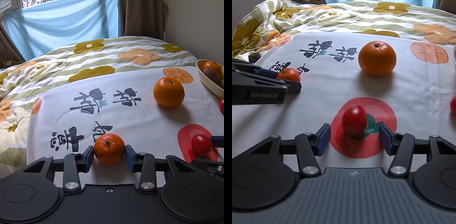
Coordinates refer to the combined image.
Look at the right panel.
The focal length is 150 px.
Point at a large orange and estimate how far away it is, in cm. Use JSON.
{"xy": [377, 58], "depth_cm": 20.7}
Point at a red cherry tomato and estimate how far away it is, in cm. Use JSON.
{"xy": [354, 119], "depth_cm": 15.4}
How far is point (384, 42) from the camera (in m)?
0.217
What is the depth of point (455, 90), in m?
0.193
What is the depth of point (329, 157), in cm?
14.9
